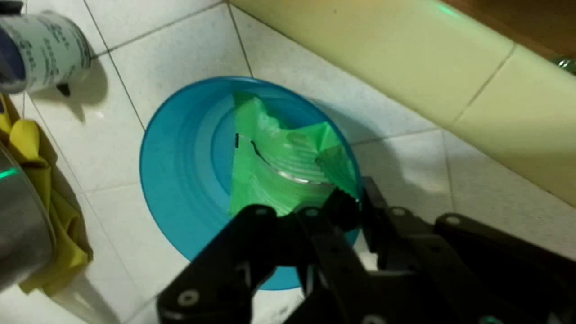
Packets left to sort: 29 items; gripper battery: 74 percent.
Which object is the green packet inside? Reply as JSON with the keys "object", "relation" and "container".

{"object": "green packet", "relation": "in", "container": "blue round container"}

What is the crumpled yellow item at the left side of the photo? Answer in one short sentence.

It looks like a yellow cloth.

What depth would a depth sensor at the camera report for the spot at (22,225)?

around 296 mm

Guess how far the spot at pixel (166,300) is from the lens.

around 82 mm

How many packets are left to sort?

29 items

I want to know how far the spot at pixel (28,140) is from the camera.

around 298 mm

need distance the can at (50,51) to the yellow cloth at (54,216)

around 182 mm

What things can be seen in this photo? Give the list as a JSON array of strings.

["blue round container", "green packet", "black gripper", "yellow cloth", "silver metal object", "cylindrical object with a printed label", "white floor tiles", "pale yellow tiled ledge"]

